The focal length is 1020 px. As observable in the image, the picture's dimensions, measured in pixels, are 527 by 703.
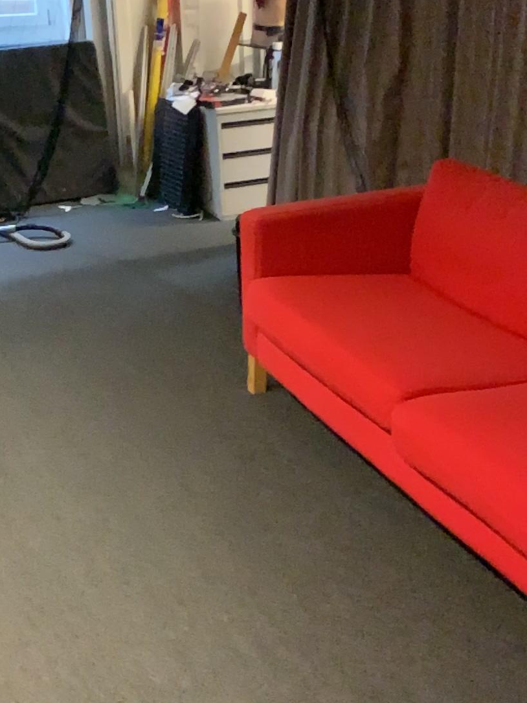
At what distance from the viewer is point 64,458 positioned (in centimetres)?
312

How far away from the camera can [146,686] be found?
7.16 ft

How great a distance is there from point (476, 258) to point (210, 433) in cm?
99

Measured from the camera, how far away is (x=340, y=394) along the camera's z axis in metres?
2.85

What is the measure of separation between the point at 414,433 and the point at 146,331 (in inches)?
72.1

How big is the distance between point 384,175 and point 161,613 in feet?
7.97

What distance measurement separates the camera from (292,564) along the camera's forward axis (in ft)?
8.47

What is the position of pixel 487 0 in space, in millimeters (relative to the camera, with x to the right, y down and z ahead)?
(796, -1247, 3616)

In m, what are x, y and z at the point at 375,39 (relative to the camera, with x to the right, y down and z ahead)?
(0.45, -1.26, 4.13)

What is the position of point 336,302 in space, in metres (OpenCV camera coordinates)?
(0.22, -0.15, 3.13)

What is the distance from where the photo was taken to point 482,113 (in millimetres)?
3766

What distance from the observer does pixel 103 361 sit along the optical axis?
12.5 ft

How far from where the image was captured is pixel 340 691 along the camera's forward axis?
2.15 metres

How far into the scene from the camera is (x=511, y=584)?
2311 millimetres

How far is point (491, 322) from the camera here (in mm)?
3061
